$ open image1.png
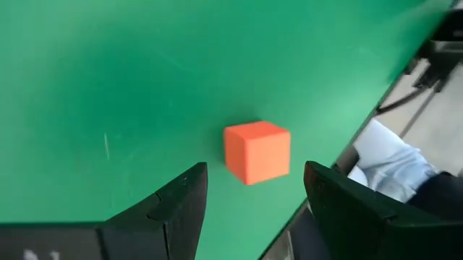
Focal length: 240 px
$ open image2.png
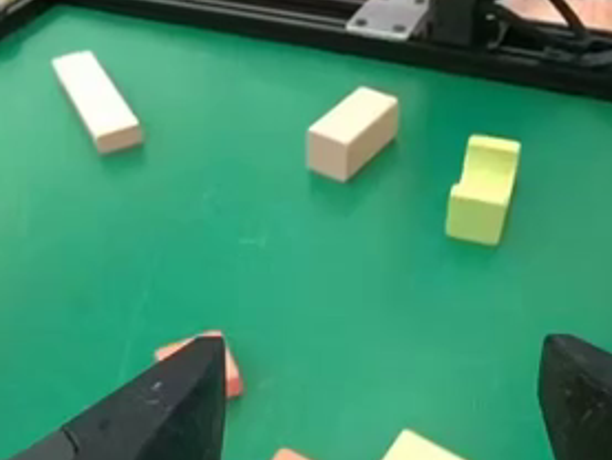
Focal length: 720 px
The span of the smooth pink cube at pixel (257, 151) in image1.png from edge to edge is 0.043 meters.
